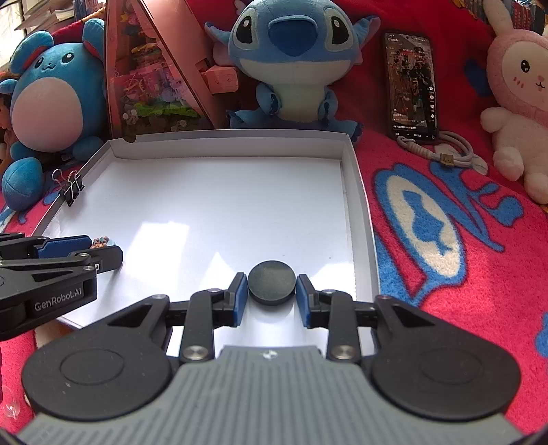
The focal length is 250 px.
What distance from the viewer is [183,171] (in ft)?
0.88

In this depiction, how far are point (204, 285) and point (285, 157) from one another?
16.2cm

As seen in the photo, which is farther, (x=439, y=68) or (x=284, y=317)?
(x=439, y=68)

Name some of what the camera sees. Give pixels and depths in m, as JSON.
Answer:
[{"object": "flat black round disc", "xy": [271, 282], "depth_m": 0.170}]

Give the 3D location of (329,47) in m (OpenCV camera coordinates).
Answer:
(0.060, -0.174, 0.213)

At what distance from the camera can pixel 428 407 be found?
0.03 metres

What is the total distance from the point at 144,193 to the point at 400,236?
254 mm

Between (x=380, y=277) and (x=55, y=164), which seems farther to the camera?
(x=55, y=164)

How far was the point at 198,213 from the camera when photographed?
0.738ft

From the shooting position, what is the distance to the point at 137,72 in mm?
262

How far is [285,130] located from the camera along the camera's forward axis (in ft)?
0.84

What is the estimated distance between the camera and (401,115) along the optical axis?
0.30 metres

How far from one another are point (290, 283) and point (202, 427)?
139 mm

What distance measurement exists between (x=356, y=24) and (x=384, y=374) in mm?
375

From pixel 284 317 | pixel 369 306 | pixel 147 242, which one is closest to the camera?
pixel 369 306

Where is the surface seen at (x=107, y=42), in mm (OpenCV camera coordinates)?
(-204, -219, 212)

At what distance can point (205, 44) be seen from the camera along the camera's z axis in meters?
0.29

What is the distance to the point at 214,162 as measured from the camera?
276mm
